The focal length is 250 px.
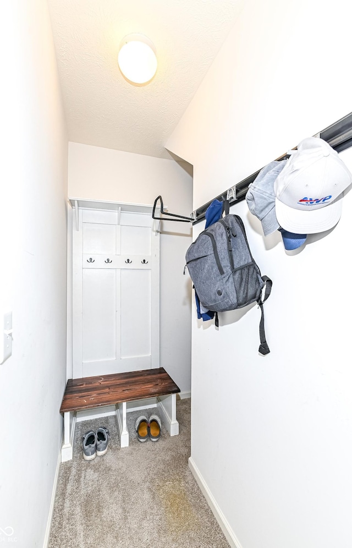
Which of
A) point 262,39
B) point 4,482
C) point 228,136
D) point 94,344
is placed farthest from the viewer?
point 94,344

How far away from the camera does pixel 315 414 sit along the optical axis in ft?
2.60

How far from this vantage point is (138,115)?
1.89m

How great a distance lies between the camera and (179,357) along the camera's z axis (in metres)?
2.69

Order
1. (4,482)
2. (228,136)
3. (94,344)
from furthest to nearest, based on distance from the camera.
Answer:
1. (94,344)
2. (228,136)
3. (4,482)

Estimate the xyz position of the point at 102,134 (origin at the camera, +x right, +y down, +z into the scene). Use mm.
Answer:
(-639, -1214, 2148)

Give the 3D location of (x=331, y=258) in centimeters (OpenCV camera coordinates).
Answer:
(47, -5, 75)

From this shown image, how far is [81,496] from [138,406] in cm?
100

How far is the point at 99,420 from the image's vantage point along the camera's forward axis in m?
2.29

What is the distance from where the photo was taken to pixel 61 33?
1285 millimetres

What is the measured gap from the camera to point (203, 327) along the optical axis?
1568 millimetres

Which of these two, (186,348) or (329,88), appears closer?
(329,88)

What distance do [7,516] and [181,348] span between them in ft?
6.88

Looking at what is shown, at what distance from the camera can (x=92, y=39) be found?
4.29 ft

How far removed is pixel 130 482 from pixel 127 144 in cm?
266

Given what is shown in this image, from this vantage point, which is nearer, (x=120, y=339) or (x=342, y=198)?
(x=342, y=198)

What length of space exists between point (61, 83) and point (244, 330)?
1.90 metres

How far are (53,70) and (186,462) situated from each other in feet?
8.53

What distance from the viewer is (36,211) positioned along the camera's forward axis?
3.35 feet

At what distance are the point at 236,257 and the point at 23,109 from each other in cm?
92

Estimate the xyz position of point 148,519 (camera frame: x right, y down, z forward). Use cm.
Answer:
(-15, 133, 134)

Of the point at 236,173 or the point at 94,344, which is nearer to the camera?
the point at 236,173

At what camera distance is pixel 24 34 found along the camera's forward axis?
82 cm
